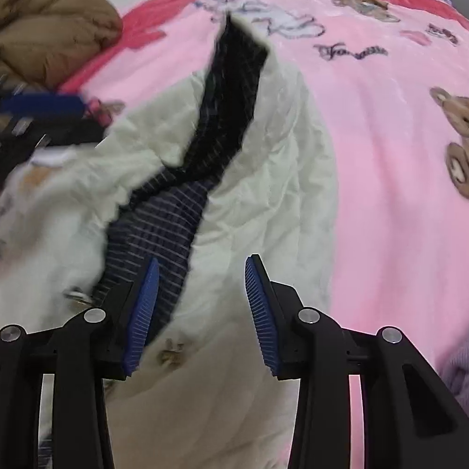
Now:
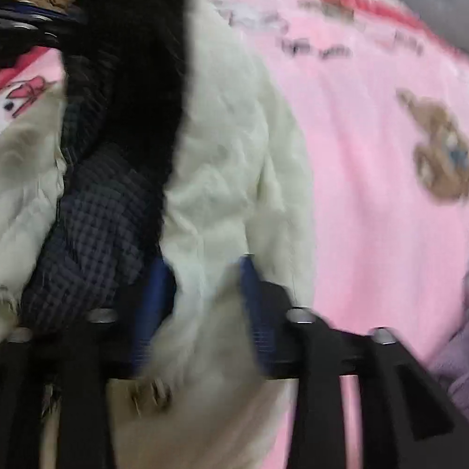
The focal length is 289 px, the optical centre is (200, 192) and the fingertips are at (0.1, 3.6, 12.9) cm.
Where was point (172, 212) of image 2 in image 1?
[212, 212]
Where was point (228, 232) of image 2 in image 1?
[253, 231]
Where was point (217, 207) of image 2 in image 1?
[245, 209]
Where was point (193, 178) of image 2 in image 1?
[232, 187]
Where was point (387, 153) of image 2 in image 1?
[419, 155]
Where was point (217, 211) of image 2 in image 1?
[245, 213]
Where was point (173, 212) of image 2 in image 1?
[212, 212]
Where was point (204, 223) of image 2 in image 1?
[235, 222]
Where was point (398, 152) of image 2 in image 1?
[430, 153]
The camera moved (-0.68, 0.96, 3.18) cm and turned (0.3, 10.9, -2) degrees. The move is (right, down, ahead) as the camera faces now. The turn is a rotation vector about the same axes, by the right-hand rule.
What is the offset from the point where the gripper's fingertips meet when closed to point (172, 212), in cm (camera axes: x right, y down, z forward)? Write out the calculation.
In image 1: (212, 212)
Lens distortion: too large to triangulate
Estimated depth ≈ 12.1 cm
Right of the camera = (x - centre x) · depth / focal length = (172 - 200) · 12.1 / 289 = -1.2 cm
Down from the camera = (y - centre y) · depth / focal length = (212 - 192) · 12.1 / 289 = 0.8 cm
Offset = (right, down, depth) - fingertips = (-1.2, 0.8, 12.1) - (0.1, 3.6, 12.9) = (-1.3, -2.8, -0.8) cm
Is that point where the fingertips would close? no
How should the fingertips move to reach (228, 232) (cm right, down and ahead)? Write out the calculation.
In image 1: (253, 231)
Lens distortion: too large to triangulate
Estimated depth ≈ 12.9 cm
Right of the camera = (x - centre x) · depth / focal length = (228 - 200) · 12.9 / 289 = 1.2 cm
Down from the camera = (y - centre y) · depth / focal length = (232 - 192) · 12.9 / 289 = 1.8 cm
Offset = (right, down, depth) - fingertips = (1.2, 1.8, 12.9) - (0.1, 3.6, 12.9) = (1.1, -1.8, 0.0) cm
Is that point where the fingertips would close? maybe
